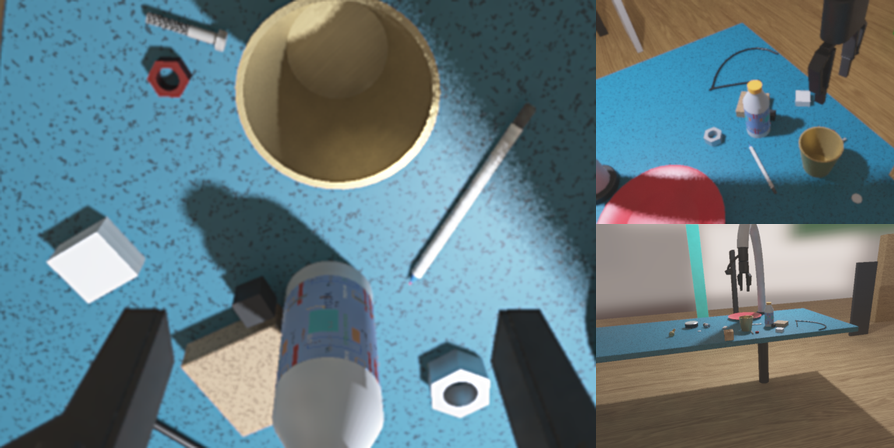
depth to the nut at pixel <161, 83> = 0.329 m
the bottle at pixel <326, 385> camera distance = 0.300 m
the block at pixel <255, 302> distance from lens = 0.384 m
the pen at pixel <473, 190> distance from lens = 0.351 m
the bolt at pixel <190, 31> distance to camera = 0.313 m
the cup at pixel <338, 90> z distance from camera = 0.327 m
